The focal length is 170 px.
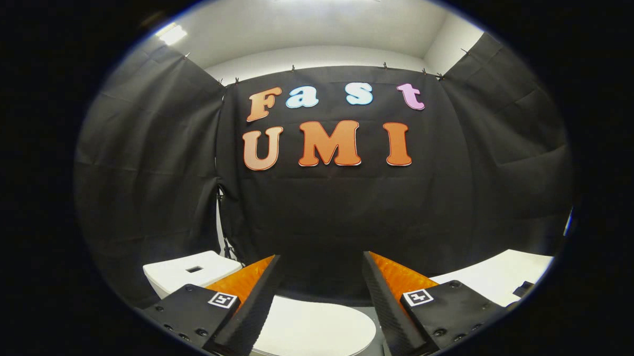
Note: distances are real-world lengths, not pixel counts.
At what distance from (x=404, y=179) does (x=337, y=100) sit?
0.71m

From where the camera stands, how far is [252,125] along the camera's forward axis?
113.8 cm

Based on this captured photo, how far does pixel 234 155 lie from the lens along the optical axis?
115.1 cm

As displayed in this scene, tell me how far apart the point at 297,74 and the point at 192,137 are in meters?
0.96

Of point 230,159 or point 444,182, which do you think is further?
point 230,159

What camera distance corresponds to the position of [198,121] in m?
1.00

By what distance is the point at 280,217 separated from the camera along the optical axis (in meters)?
1.00

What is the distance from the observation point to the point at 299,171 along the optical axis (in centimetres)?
100.9

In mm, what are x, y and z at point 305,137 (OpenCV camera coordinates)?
(-73, -281, 1028)

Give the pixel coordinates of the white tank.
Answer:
(189, 272)

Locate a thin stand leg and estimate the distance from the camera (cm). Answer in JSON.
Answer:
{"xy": [226, 243], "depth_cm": 114.7}

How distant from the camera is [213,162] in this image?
1.16 metres

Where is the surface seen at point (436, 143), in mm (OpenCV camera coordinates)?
(761, -266, 901)

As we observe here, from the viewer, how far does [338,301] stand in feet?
2.85

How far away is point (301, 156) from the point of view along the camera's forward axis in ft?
3.34

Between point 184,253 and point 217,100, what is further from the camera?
point 217,100

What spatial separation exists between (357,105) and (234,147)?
0.92 metres

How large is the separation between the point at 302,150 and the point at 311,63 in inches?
37.16
